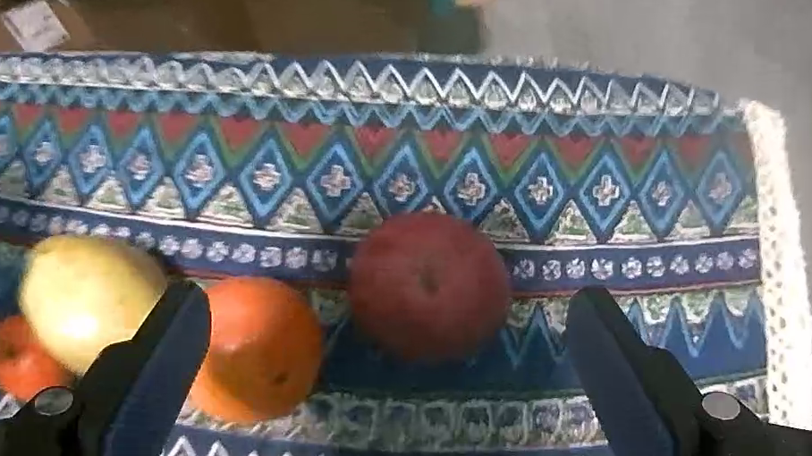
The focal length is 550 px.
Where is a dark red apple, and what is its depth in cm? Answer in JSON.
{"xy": [427, 287], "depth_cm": 21.5}
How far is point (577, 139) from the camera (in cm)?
28.6
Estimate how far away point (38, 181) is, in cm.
28.2
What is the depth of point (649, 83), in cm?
29.4
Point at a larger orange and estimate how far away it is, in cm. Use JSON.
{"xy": [258, 372], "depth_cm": 20.2}
